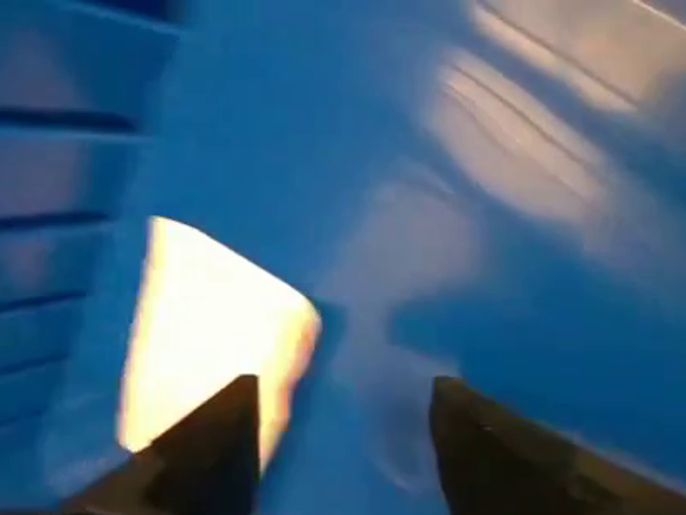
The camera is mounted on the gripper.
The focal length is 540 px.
1. what depth is the pale block at (x=207, y=329) at
Round it. Use a full sentence.
Measured from the camera, the pale block at (x=207, y=329) is 15 cm away.
2. Which way should the end effector shift to line up with the pale block at (x=207, y=329), left or right? Use a full sentence.
Compared with the jaws, the pale block at (x=207, y=329) is off to the left.
